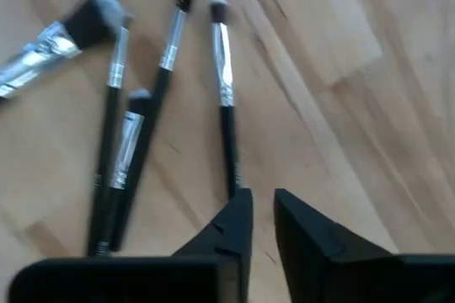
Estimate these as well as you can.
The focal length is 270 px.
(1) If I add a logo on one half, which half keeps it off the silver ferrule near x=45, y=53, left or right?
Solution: Right
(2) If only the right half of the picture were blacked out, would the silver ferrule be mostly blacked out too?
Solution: No
